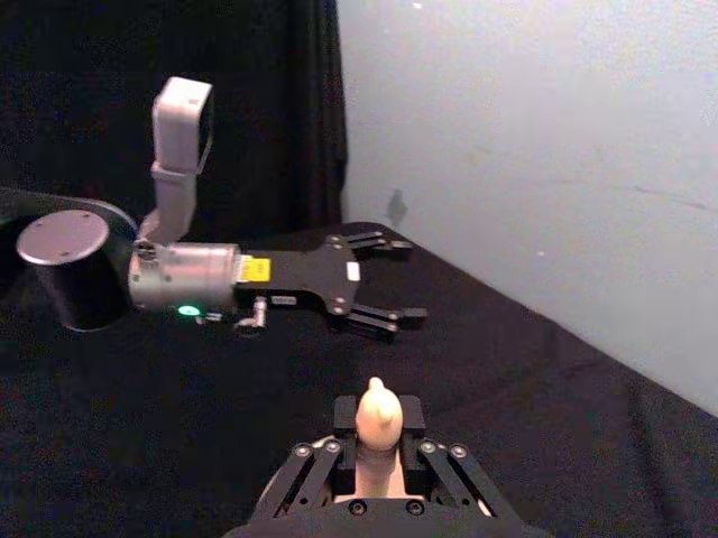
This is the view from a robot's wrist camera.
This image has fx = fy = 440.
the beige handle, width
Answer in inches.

0.6 inches

